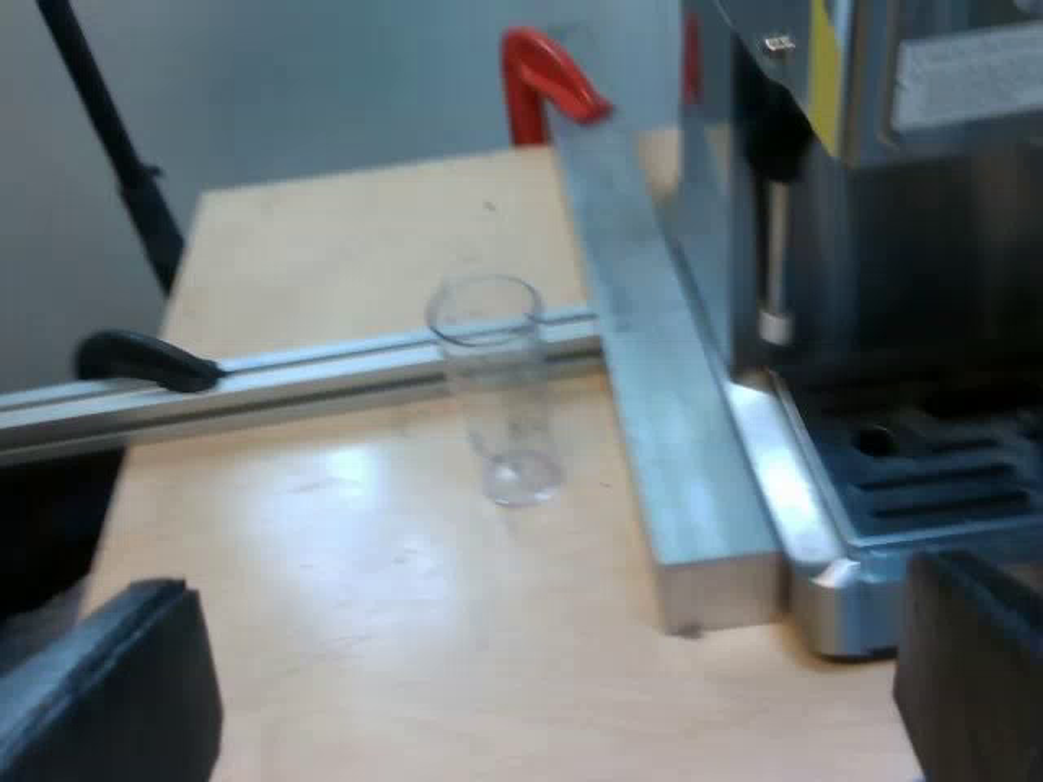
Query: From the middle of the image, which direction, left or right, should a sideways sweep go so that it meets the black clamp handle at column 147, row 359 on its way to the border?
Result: Left.
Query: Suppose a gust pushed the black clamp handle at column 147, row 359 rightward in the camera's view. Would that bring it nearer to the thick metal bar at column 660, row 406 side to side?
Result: Yes.
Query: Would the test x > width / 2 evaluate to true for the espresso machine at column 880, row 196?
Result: Yes.
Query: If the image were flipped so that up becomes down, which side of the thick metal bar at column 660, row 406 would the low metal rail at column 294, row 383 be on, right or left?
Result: Left.
